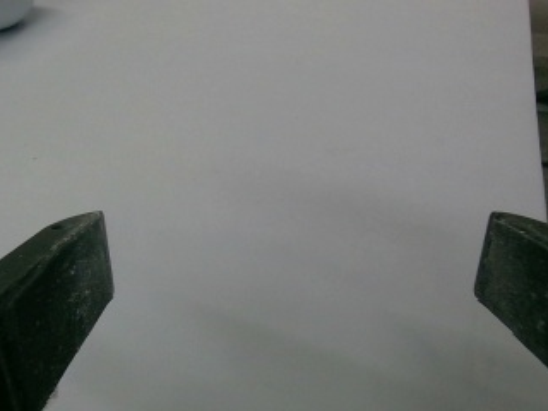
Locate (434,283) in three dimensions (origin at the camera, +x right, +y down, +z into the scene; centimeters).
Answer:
(5.1, 2.5, 11.9)

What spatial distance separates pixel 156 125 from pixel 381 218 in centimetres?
11.9

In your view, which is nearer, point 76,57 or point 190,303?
point 190,303

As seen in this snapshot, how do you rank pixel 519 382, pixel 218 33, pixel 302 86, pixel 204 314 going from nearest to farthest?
pixel 519 382 < pixel 204 314 < pixel 302 86 < pixel 218 33

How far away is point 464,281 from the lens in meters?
0.118

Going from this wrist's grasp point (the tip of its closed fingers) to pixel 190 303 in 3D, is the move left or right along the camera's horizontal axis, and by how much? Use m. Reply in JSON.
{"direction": "left", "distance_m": 0.033}

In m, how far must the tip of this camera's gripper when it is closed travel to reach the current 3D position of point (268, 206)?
0.035

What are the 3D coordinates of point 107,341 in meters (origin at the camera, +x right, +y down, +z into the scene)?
(-0.053, 0.044, 0.117)

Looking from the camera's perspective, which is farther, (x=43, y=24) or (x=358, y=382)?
(x=43, y=24)

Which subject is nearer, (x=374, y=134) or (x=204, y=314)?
(x=204, y=314)

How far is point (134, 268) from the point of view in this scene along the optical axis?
134mm

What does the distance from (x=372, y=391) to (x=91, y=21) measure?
1.023ft

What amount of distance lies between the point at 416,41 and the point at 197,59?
0.127m

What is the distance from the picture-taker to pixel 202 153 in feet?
0.556

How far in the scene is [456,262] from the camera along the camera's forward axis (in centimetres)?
12.3

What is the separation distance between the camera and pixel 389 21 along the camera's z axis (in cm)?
22.6

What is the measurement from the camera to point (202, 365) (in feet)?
0.360

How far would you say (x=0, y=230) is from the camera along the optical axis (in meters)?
0.153

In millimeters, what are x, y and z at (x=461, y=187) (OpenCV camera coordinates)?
(70, -7, 142)

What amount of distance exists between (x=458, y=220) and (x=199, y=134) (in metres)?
0.117

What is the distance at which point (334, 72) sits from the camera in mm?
198

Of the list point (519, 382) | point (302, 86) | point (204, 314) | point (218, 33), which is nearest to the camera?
point (519, 382)

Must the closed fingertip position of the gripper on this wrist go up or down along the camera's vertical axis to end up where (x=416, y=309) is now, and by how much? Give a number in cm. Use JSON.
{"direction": "down", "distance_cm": 2.5}

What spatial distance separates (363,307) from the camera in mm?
116

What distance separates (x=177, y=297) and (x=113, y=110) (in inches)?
4.88

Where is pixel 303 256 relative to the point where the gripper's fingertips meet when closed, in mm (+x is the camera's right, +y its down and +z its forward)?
(5, 11, 17)

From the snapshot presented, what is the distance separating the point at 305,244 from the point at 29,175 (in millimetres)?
137
